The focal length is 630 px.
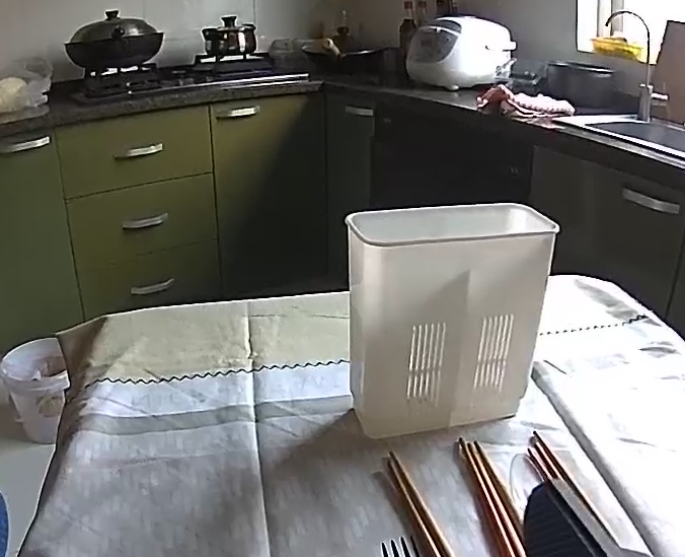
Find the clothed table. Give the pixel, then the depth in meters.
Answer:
(168, 462), 0.431 meters

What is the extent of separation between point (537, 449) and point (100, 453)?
330 mm

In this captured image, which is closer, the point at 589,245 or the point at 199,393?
the point at 199,393

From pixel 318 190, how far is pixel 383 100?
1.591 feet

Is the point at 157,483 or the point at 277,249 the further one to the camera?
the point at 277,249

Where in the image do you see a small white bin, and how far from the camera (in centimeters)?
(36, 386), 143.1 centimeters

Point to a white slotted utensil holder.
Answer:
(452,320)

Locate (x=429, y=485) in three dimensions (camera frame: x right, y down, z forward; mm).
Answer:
(63, 142, 415)

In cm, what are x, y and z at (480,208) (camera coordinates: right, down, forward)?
(10.6, -5.4, 46.8)

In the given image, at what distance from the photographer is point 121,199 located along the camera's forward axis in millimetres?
1776

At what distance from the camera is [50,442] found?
1.491m

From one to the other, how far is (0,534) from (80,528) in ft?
0.996

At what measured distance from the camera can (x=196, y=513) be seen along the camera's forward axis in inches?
15.10

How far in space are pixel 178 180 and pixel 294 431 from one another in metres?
1.520

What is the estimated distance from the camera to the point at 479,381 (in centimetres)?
46.0

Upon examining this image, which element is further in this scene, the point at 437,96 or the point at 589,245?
the point at 437,96

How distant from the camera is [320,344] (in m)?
0.591

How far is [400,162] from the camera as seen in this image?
1.737 metres

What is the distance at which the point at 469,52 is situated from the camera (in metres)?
1.705

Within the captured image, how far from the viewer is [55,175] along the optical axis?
1640 mm
